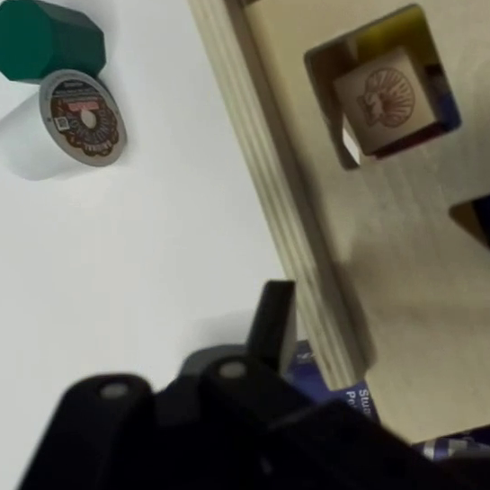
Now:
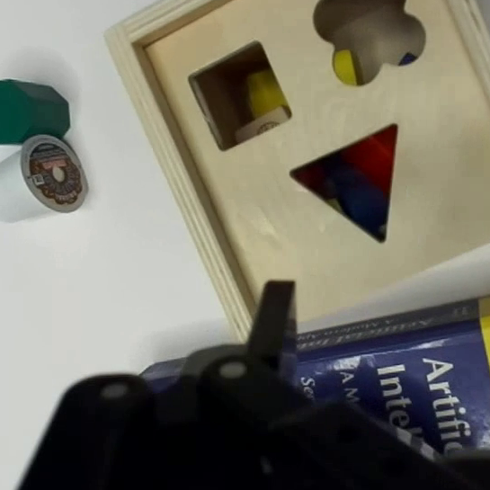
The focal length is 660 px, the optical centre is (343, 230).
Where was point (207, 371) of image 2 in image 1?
on the gripper
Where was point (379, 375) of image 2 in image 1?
out of view
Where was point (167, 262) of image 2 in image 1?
[222, 233]
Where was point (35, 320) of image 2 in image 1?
[66, 301]
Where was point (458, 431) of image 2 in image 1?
out of view
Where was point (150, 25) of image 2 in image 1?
out of view
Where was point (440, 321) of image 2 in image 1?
out of view
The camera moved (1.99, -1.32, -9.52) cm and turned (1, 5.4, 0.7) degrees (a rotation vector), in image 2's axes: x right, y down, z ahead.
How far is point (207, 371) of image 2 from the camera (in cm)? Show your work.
Same point in image 1: it moves with the camera, so can't triangulate
Depth ~ 11.5 cm
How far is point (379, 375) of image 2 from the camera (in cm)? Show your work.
Same point in image 1: out of view, so can't triangulate
Depth ~ 36.6 cm
